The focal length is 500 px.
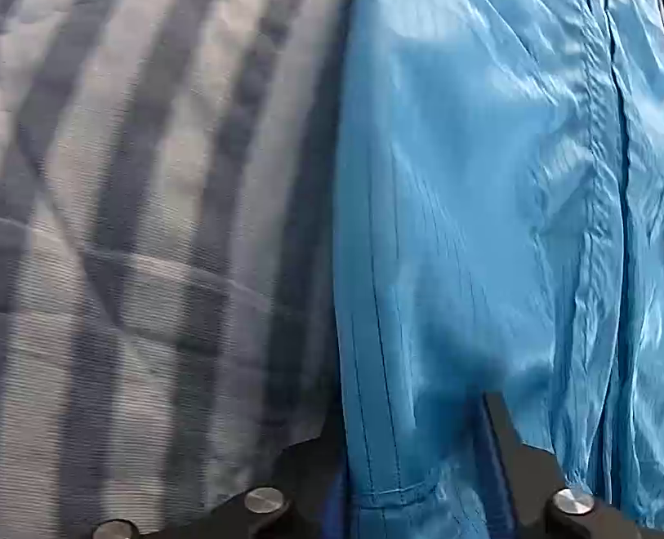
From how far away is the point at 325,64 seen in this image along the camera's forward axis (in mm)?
132

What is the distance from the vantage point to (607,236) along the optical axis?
7.71 inches

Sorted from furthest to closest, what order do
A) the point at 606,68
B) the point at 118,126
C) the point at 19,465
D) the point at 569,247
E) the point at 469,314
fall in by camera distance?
the point at 606,68
the point at 569,247
the point at 469,314
the point at 118,126
the point at 19,465

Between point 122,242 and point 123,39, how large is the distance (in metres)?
0.04

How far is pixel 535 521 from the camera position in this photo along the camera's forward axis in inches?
2.84

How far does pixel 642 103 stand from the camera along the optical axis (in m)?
0.26

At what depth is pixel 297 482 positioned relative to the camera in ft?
0.29

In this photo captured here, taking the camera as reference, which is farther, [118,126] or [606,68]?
[606,68]

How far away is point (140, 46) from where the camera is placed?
100mm

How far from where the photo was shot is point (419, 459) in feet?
0.34

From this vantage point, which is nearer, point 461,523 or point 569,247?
point 461,523

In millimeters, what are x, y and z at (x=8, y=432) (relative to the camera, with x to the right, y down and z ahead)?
(-61, 29, 76)

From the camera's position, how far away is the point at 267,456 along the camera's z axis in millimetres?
110

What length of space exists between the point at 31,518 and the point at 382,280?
3.49 inches

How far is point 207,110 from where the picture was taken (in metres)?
0.11

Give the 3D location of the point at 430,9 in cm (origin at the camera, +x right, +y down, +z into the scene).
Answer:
(2.8, -8.1, 13.9)

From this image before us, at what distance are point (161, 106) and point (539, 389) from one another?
13.7 centimetres

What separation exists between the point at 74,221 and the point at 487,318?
4.09 inches

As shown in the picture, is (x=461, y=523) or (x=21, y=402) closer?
(x=21, y=402)

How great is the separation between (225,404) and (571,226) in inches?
5.89

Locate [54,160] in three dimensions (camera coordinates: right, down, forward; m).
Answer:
(-0.056, -0.021, 0.088)

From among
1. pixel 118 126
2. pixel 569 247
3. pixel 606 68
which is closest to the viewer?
pixel 118 126
